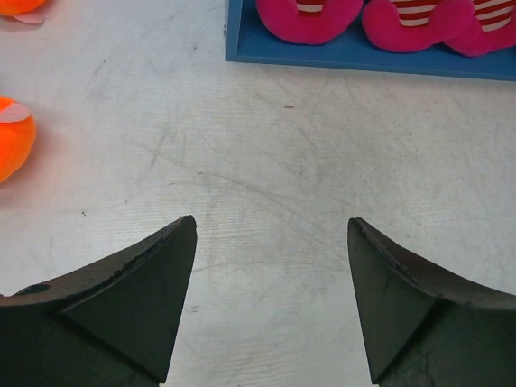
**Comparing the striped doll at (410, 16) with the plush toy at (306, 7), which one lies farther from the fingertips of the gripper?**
the striped doll

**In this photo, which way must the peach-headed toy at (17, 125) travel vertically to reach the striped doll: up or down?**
up

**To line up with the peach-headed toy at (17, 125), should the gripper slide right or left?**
left

